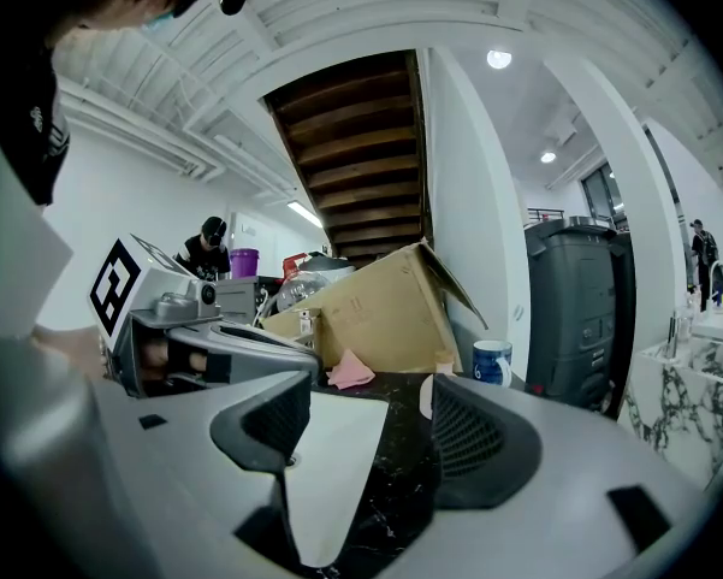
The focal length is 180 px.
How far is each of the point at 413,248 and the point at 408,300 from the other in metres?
0.114

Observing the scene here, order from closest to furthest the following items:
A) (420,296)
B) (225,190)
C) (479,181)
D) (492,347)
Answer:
(492,347) → (420,296) → (479,181) → (225,190)

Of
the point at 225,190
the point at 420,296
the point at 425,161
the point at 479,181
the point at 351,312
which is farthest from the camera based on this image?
the point at 225,190

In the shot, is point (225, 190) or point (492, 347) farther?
point (225, 190)

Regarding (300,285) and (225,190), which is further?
(225,190)

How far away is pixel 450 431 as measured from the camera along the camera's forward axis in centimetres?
6.6

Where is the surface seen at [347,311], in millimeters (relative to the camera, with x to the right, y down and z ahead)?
(-36, 54, 450)

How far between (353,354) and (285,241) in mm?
3336

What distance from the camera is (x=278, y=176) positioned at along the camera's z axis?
2082 millimetres

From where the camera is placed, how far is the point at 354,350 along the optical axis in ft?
1.517

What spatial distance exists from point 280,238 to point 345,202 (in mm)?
1793

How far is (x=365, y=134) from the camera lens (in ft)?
4.521

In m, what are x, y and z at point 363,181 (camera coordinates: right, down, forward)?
(0.016, -1.151, 1.759)

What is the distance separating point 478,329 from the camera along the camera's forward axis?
822 mm

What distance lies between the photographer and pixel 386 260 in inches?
15.35

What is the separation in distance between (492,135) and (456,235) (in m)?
0.701

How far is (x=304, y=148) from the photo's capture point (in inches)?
60.45

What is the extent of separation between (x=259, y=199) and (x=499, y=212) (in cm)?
322.2

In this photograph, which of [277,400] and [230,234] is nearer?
[277,400]

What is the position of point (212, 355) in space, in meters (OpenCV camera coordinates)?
(-0.091, 0.040, 0.091)

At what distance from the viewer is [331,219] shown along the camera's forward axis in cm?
221.6

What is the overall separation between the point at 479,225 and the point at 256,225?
3.021 meters

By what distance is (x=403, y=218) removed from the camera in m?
2.081
